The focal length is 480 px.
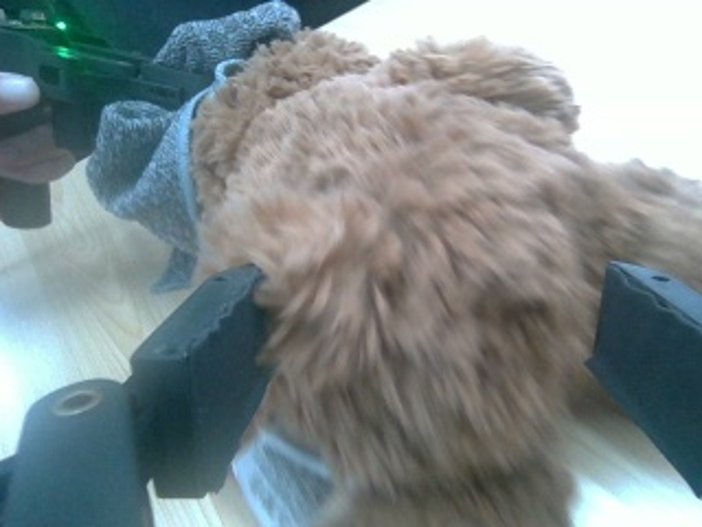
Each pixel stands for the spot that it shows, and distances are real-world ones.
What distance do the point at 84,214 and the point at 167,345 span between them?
0.395 metres

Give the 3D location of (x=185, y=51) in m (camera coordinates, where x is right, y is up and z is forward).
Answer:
(-0.083, 0.107, 0.247)

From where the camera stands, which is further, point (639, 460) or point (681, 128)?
point (681, 128)

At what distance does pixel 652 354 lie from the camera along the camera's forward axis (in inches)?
3.09

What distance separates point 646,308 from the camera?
81 millimetres

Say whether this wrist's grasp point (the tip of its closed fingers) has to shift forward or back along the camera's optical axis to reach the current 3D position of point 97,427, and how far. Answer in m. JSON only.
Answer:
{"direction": "back", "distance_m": 0.051}

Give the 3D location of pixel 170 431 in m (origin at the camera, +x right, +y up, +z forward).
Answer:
(-0.025, -0.024, 0.070)

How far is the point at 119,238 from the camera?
0.366 meters

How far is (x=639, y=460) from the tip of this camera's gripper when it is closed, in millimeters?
113

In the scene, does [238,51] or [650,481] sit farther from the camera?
[238,51]

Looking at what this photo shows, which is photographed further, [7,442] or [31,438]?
[7,442]

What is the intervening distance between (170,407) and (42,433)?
0.048ft

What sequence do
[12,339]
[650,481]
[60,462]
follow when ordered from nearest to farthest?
[60,462] < [650,481] < [12,339]

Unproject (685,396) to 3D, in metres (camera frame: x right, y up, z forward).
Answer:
(0.053, -0.021, 0.071)

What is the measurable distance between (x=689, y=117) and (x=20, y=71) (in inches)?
14.15

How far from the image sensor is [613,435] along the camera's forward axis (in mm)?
165

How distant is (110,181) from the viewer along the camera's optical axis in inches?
9.42

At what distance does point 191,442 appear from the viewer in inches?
2.74

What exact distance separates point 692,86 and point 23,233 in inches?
20.47

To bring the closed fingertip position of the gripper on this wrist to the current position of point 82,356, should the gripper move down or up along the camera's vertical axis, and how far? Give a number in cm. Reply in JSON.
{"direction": "down", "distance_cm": 4.7}

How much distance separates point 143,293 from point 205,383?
261 mm

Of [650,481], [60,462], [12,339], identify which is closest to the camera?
[60,462]

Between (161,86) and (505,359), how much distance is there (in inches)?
8.35

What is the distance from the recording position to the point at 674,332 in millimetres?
73

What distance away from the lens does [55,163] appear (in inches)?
10.81

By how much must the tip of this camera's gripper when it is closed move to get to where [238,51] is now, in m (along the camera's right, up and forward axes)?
(-0.075, 0.113, 0.133)

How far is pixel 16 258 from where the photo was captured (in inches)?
15.45
